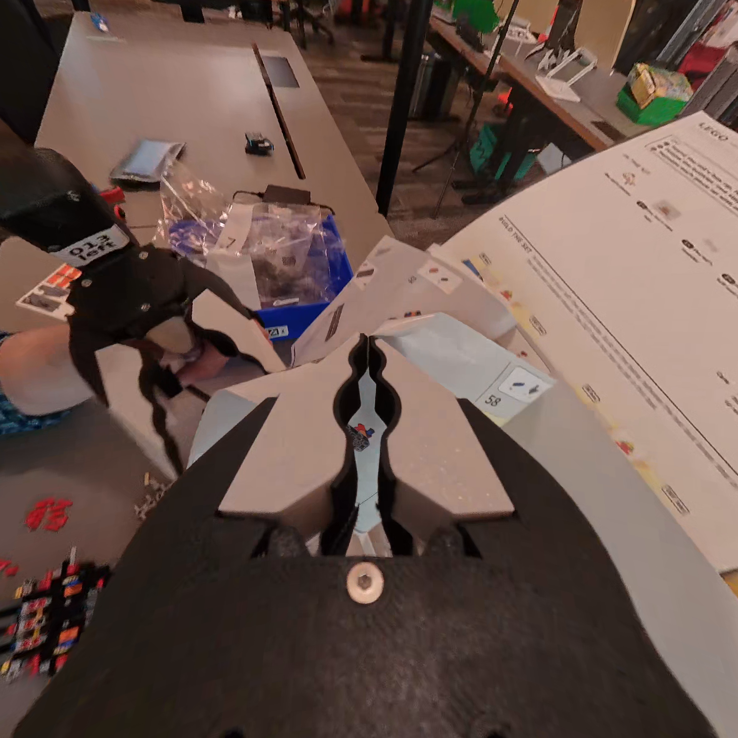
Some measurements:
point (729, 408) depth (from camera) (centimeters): 19
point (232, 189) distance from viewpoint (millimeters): 750
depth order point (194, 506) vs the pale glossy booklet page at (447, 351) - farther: pale glossy booklet page at (447, 351)
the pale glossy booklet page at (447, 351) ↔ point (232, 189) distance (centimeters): 82
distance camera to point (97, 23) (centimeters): 108
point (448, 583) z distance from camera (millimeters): 49
